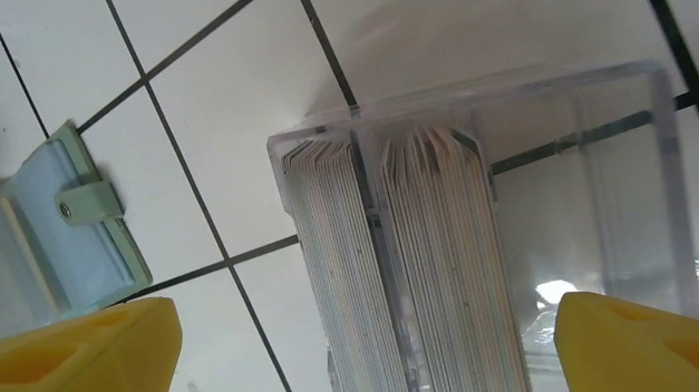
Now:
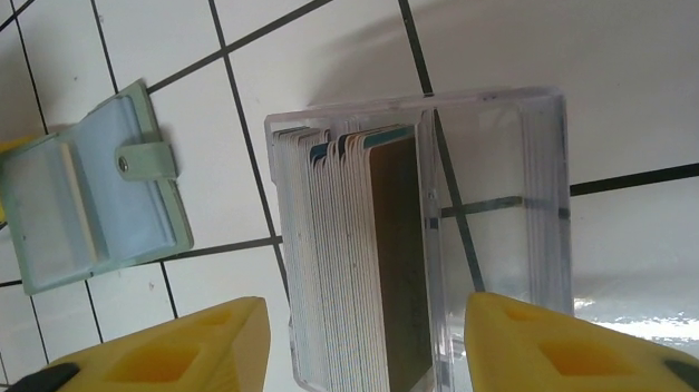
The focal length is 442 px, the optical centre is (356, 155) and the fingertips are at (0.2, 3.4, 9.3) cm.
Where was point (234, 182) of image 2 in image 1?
[179, 209]
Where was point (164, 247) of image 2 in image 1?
[123, 287]
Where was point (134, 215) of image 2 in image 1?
[86, 260]
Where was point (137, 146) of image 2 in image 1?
[76, 189]
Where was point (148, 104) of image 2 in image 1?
[81, 144]
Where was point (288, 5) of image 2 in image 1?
[195, 24]
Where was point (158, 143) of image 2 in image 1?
[98, 182]
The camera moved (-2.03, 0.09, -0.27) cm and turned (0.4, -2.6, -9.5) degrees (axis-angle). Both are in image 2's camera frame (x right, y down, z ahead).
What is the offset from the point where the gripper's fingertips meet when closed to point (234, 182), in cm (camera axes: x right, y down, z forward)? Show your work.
Match in image 1: (179, 209)
Lens distortion: small
With the camera's turn undone = (179, 209) rotated by (-0.4, 2.6, 9.5) degrees = (195, 183)
Disparity in x = 195 - 234 = -39 px
Pixels from centre = 195 - 356 = -161 px
Depth = (focal length * move right - pixels from centre * move ahead) / disparity = (442 * (-2.03) - (-161) * (-0.27)) / (-39) = (-897.26 - 43.47) / (-39) = -940.73 / (-39) = 24.1 cm
Right of the camera = (x - centre x) * depth / focal length = (234 - 356) * 24.1 / 442 = -6.7 cm
Down from the camera = (y - centre y) * depth / focal length = (182 - 155) * 24.1 / 442 = 1.5 cm
From the fingertips = (right, down, depth) - fingertips = (-6.7, 1.5, 24.1) - (0.2, 3.4, 9.3) = (-6.9, -1.9, 14.8) cm
If I closed now, would that point be between the fingertips? no
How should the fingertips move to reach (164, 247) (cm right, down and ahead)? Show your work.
Match in image 1: (123, 287)
Lens distortion: small
With the camera's turn undone = (123, 287) rotated by (-0.4, 2.6, 9.5) degrees = (129, 249)
Disparity in x = 129 - 164 = -35 px
Pixels from centre = 129 - 356 = -227 px
Depth = (focal length * move right - pixels from centre * move ahead) / disparity = (442 * (-2.03) - (-227) * (-0.27)) / (-35) = (-897.26 - 61.29) / (-35) = -958.55 / (-35) = 27.4 cm
Right of the camera = (x - centre x) * depth / focal length = (164 - 356) * 27.4 / 442 = -11.9 cm
Down from the camera = (y - centre y) * depth / focal length = (247 - 155) * 27.4 / 442 = 5.7 cm
From the fingertips = (right, down, depth) - fingertips = (-11.9, 5.7, 27.4) - (0.2, 3.4, 9.3) = (-12.1, 2.3, 18.1) cm
If I closed now, would that point be between the fingertips? no
